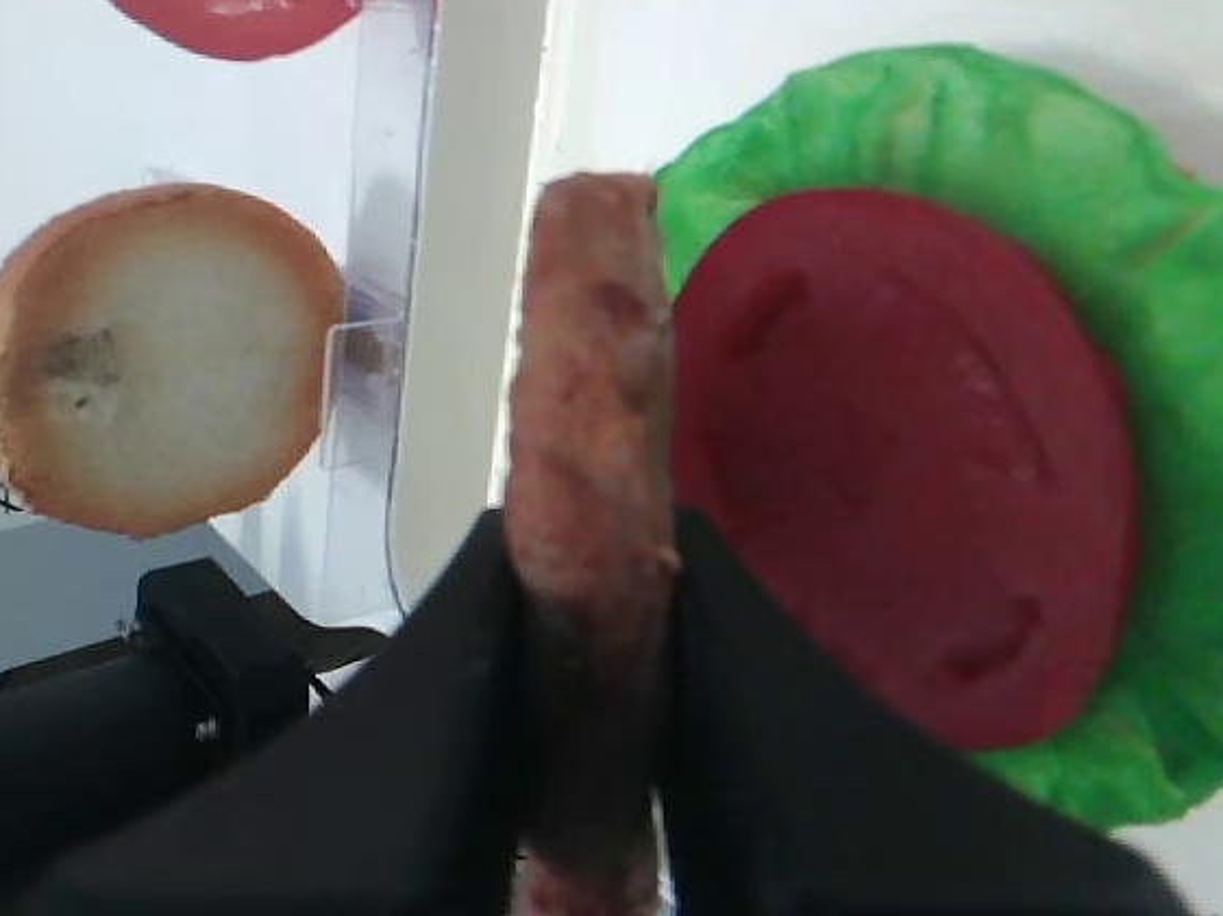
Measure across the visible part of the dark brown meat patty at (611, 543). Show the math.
Real span: about 1.6 cm
Opposite edges: (508, 546), (675, 542)
Apparent span = sqrt((675 - 508)^2 + (546 - 542)^2) = 167 px
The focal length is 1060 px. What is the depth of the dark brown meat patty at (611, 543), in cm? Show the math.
Depth = focal length * real span / apparent span = 1060 * 1.6 / 167 = 10.2 cm
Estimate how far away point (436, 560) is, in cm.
28.2
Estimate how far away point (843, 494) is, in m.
0.16
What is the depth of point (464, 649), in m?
0.09
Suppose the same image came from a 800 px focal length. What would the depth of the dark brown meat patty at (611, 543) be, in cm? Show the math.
Depth = focal length * real span / apparent span = 800 * 1.6 / 167 = 7.7 cm
